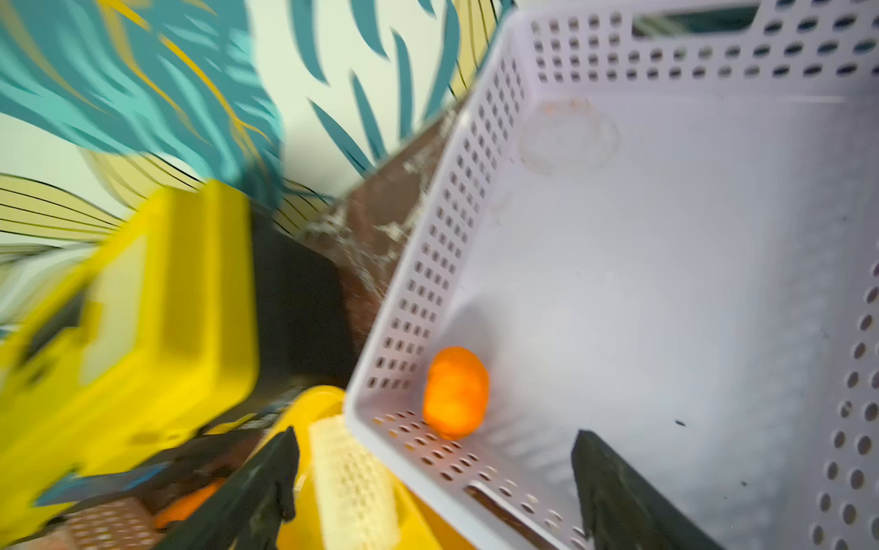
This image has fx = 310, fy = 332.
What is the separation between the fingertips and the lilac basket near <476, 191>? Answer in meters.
0.226 m
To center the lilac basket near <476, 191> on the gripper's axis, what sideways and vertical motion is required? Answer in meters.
0.038 m to the right, 0.022 m up
